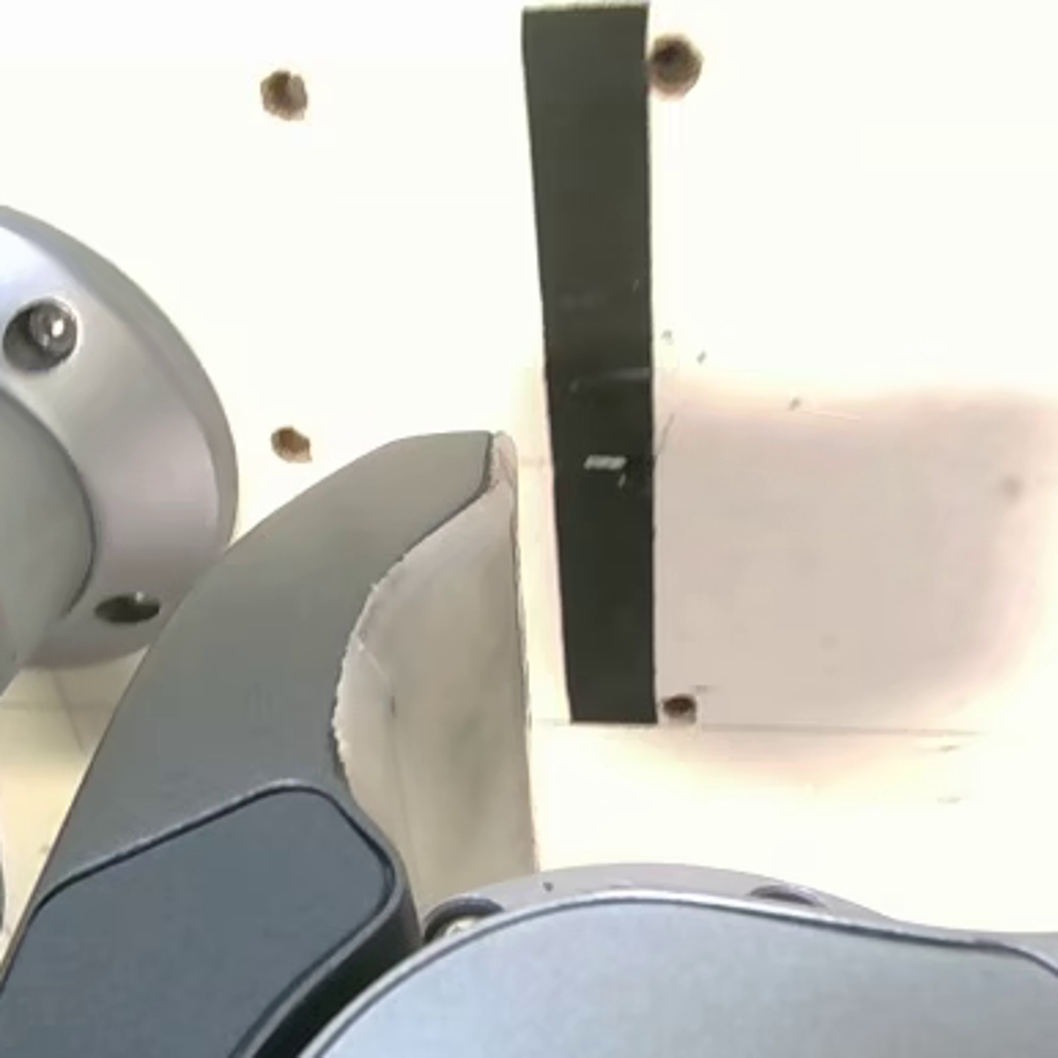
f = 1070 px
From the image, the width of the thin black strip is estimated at 1.9 centimetres.
